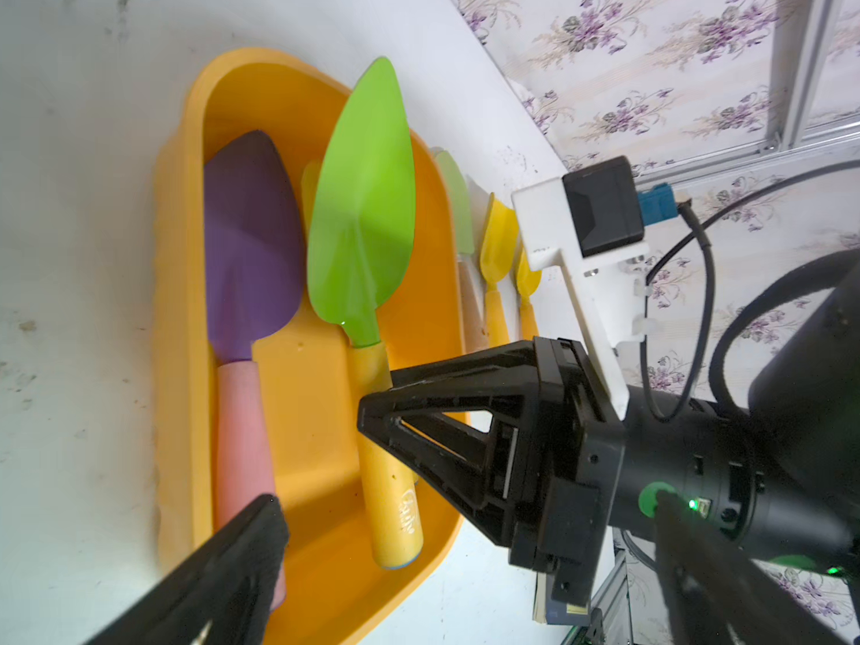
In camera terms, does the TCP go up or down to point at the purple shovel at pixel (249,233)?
Up.

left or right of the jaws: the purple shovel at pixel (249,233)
Left.

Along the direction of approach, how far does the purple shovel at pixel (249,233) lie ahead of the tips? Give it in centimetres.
13.3 cm.

